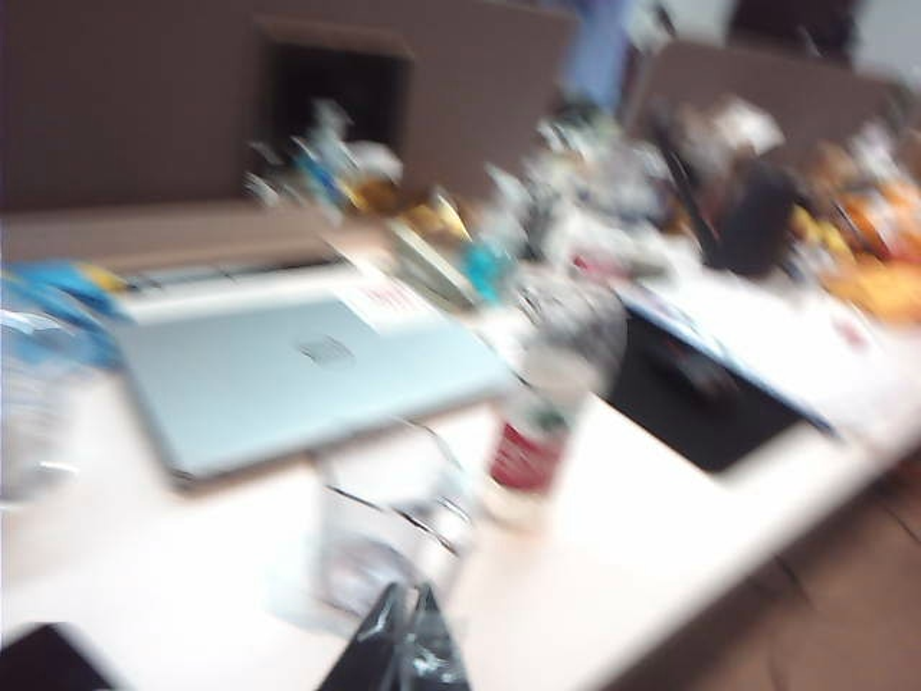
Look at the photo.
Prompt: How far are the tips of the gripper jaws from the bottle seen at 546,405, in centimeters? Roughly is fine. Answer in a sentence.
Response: The gap is 34 cm.

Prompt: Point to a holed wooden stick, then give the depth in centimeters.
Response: No holed wooden stick in view, so I can't say.

